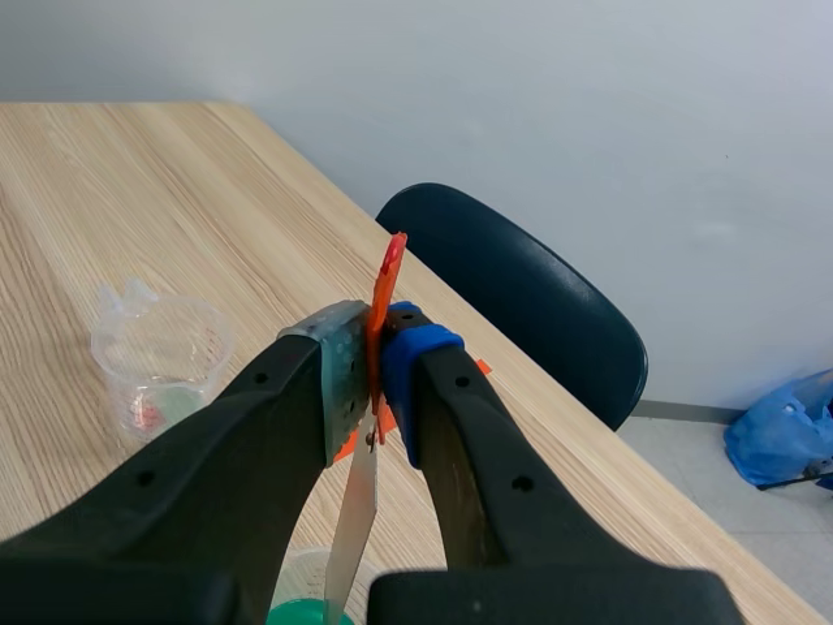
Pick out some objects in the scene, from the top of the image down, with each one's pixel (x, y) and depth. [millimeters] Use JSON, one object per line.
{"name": "dark blue chair", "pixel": [518, 284], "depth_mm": 674}
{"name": "clear plastic cup", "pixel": [163, 358], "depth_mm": 450}
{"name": "blue plastic bag", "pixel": [789, 429], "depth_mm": 1610}
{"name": "clear plastic cup", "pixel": [298, 598], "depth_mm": 345}

